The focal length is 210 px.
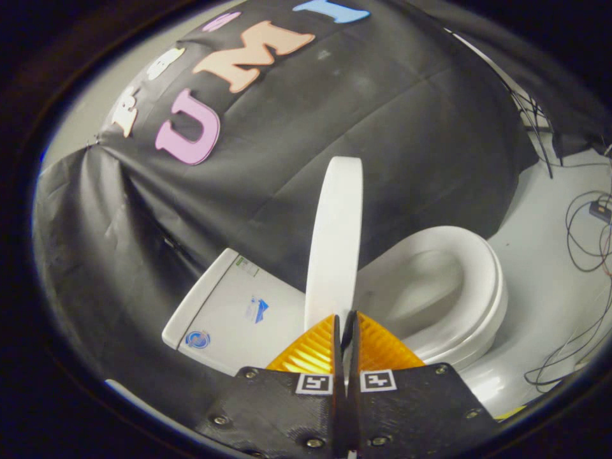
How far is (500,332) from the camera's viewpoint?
278 millimetres

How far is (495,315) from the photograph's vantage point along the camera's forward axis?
175 millimetres

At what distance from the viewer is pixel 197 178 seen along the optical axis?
2.507ft

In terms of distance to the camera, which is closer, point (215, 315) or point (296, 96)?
point (215, 315)

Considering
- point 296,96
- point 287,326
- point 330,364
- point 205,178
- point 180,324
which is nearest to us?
point 330,364

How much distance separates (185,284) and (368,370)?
805 millimetres

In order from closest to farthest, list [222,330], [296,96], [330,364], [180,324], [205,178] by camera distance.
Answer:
[330,364], [180,324], [222,330], [296,96], [205,178]

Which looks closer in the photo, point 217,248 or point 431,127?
point 431,127

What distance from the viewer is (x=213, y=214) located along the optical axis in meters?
0.83

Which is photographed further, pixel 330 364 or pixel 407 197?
pixel 407 197

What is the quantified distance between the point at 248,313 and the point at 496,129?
3.262ft

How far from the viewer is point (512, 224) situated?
480 millimetres

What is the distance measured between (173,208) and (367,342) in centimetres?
96.9

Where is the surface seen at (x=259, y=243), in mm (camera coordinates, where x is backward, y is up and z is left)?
(-859, -63, 197)

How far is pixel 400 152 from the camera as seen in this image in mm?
547

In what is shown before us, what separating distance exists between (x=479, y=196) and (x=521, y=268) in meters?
0.33

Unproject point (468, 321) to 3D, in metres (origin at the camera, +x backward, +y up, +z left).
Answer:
(-0.191, -0.144, -0.211)

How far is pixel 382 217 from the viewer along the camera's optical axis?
2.218ft

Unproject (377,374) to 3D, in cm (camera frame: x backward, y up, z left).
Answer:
(-6.0, -6.6, -2.5)

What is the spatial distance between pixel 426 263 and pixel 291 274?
639 millimetres

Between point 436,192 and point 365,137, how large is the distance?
308mm

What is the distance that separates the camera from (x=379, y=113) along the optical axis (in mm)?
500

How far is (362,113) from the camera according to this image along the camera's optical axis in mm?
516
